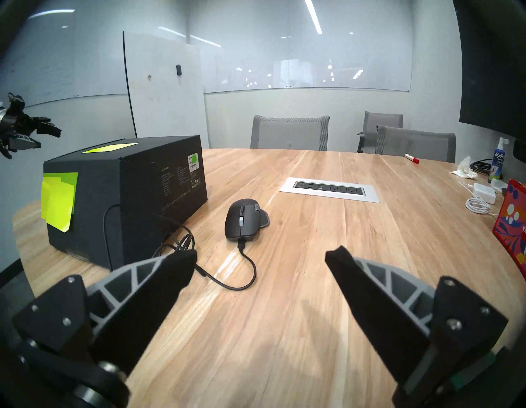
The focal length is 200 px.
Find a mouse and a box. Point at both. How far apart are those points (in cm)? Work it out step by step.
Mouse: pixel (247, 218), depth ≈ 32.8 cm
Box: pixel (152, 176), depth ≈ 28.2 cm
Gap across the image ≈ 15.1 cm
Depth gap = 32.8 - 28.2 = 4.6 cm
Distance = √(gap across the image² + depth gap²) = √(15.1² + 4.6²) = 15.8 cm
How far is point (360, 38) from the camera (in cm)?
199.9
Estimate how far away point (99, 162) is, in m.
0.240
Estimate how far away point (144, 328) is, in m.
0.064
